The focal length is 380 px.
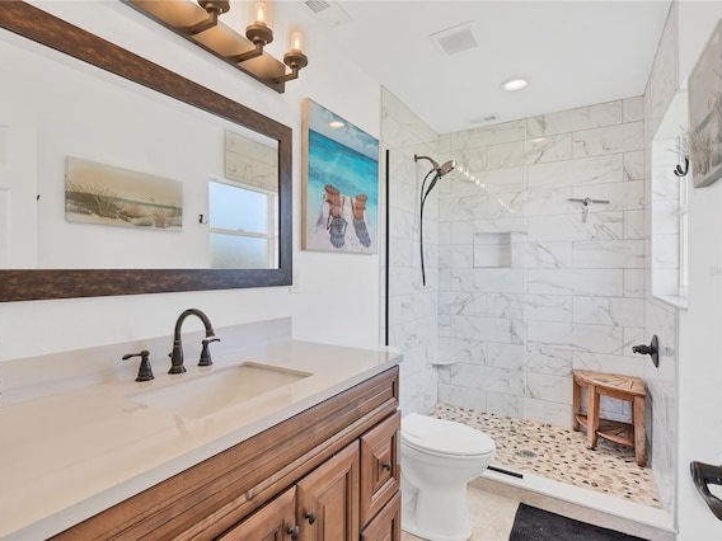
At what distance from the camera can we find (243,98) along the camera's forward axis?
4.99ft

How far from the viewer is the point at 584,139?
3.03m

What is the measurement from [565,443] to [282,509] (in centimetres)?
263

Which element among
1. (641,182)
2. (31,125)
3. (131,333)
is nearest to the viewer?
(31,125)

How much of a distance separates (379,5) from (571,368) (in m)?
2.84

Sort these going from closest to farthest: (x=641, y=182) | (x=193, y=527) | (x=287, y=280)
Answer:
(x=193, y=527), (x=287, y=280), (x=641, y=182)

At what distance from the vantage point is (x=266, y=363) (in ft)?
4.27

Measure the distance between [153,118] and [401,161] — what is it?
1923mm

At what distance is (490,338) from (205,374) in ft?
8.90

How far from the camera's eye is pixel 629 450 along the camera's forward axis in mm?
2684

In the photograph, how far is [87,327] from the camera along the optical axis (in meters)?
1.04

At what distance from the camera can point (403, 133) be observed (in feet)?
9.55

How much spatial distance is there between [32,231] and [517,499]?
2.57 m

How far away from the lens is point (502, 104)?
2.96 metres

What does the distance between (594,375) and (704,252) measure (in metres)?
2.39

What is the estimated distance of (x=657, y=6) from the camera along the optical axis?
1870 millimetres

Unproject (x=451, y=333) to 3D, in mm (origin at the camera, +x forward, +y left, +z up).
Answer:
(3519, -820, -573)

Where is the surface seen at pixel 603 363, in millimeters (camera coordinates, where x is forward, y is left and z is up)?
(2959, -1821, -706)

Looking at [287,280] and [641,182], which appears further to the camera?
[641,182]

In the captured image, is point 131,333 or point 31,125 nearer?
point 31,125

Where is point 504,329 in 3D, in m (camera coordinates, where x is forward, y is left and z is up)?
(3.30, -1.21, -0.50)

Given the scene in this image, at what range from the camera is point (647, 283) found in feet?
8.91

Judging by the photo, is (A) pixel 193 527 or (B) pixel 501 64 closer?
(A) pixel 193 527
